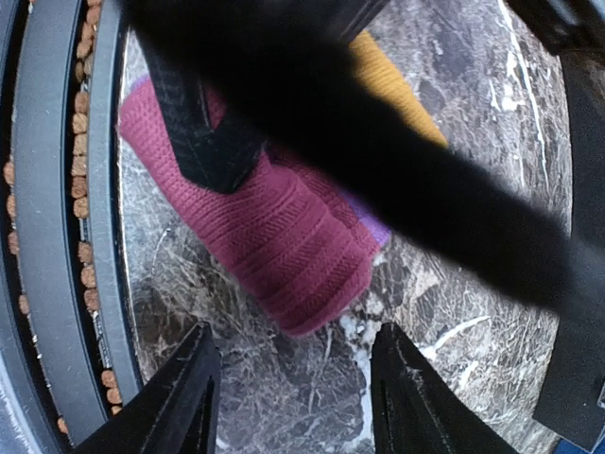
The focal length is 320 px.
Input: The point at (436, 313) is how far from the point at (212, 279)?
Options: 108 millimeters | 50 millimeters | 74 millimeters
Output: 108 millimeters
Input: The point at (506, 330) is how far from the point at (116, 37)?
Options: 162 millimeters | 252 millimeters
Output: 252 millimeters
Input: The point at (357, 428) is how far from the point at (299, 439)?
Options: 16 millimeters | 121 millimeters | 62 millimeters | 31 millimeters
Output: 31 millimeters
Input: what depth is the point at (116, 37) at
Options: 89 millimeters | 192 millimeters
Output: 89 millimeters
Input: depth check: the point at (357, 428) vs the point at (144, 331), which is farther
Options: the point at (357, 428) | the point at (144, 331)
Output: the point at (357, 428)
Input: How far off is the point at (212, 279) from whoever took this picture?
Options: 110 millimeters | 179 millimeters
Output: 110 millimeters
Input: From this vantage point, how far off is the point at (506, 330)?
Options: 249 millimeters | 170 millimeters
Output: 170 millimeters
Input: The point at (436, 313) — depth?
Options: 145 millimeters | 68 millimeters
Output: 145 millimeters
